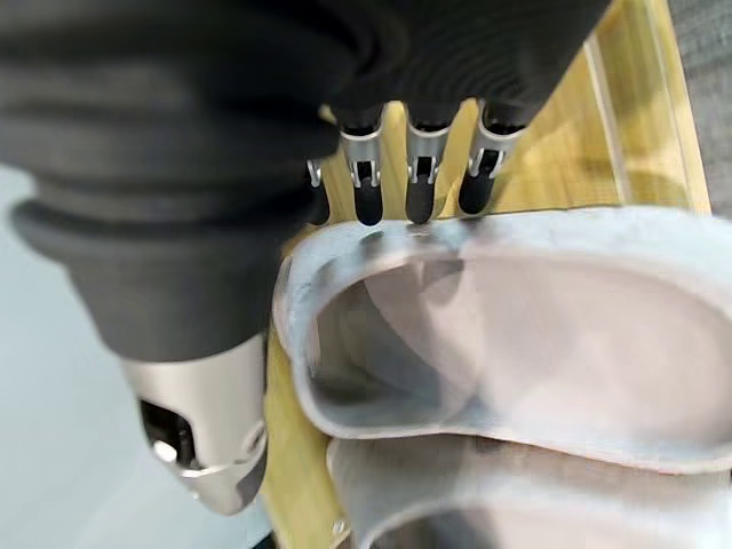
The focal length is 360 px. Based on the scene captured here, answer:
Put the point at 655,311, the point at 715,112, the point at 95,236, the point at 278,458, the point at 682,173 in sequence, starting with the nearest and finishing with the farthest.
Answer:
1. the point at 95,236
2. the point at 655,311
3. the point at 278,458
4. the point at 682,173
5. the point at 715,112

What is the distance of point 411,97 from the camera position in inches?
2.84

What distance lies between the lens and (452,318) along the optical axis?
175 millimetres

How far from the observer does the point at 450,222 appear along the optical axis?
151mm

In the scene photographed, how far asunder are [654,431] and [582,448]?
0.094 ft

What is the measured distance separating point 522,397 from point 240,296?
165mm

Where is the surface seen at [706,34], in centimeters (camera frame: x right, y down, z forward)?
(41.9, -30.5, 41.7)

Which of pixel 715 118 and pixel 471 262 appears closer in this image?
pixel 471 262

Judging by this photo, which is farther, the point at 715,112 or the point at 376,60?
the point at 715,112

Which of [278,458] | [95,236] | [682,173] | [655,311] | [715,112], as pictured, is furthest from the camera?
[715,112]

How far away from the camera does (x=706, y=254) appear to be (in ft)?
0.40

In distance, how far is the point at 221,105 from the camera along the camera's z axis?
0.149ft

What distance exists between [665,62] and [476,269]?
0.835 feet

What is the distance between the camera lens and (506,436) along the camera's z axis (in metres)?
0.18

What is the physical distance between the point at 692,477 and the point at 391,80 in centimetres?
19.5

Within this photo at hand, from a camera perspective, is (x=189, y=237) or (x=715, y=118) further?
(x=715, y=118)

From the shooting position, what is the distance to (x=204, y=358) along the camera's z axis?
65mm

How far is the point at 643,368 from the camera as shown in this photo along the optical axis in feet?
0.48

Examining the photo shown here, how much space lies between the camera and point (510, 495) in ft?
0.57

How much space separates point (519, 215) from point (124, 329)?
0.14 metres

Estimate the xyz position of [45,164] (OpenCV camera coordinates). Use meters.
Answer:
(-0.039, -0.016, 0.046)

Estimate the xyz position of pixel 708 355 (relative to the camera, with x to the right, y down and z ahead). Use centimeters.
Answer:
(13.2, 2.3, 13.4)

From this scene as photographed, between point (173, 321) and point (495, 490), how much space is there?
0.18m
